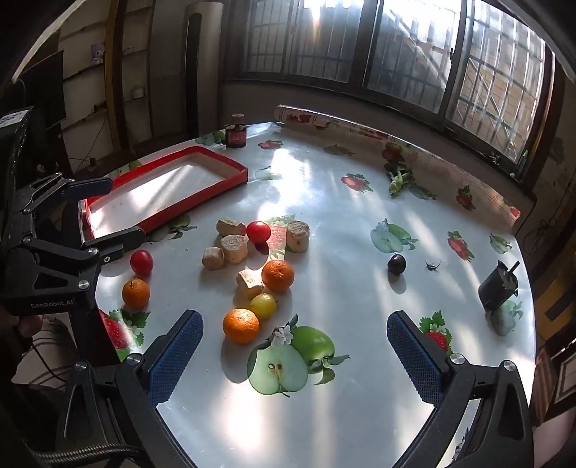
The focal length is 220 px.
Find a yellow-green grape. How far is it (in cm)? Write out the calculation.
Location: (263, 306)
Edges: (255, 296), (272, 314)
Size in the image = √((272 − 255)² + (314 − 296)²) = 25 px
Real size ≈ 2.5 cm
Depth = focal length × real size ÷ size in the image = 220 × 2.5 ÷ 25 = 22.0 cm
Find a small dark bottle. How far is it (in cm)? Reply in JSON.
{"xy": [235, 133], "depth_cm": 51.2}
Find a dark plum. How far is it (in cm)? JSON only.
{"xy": [396, 264], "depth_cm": 28.3}
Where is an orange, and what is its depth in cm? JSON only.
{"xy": [135, 292], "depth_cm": 19.4}
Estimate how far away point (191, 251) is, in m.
0.279
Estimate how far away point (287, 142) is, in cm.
60.5
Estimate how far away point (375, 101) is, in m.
1.130
